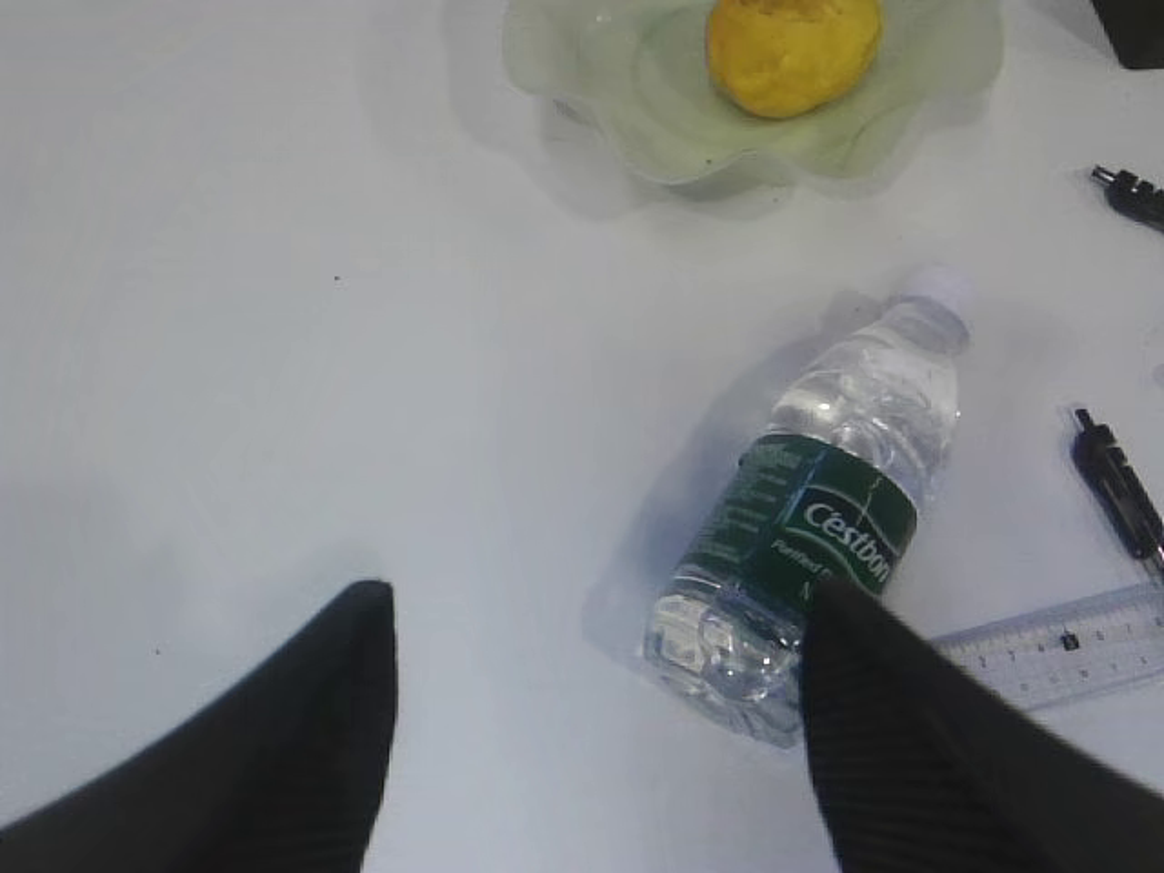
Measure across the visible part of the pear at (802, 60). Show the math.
Physical size ≈ 7.0 cm
Endpoints: (708, 60), (873, 60)
Apparent size = 873 - 708 = 165 px
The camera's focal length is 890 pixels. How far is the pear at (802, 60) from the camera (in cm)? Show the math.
Distance from the camera = focal length * physical size / apparent size = 890 * 7.0 / 165 = 37.8 cm
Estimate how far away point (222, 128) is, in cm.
42.5
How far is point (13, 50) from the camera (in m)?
0.450
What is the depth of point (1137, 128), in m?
0.408
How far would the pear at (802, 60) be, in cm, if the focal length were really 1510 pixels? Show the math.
Distance from the camera = focal length * physical size / apparent size = 1510 * 7.0 / 165 = 64.1 cm
